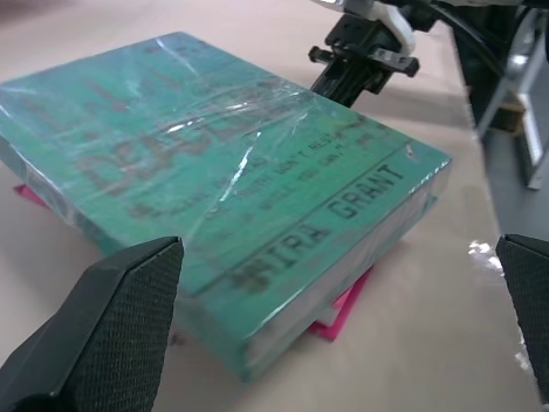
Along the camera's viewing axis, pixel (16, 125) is 24.9 cm out.
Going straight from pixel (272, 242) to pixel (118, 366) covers 12.8 cm.
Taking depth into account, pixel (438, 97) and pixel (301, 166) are 25.4 cm apart.
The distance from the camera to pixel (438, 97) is 43.1 cm.
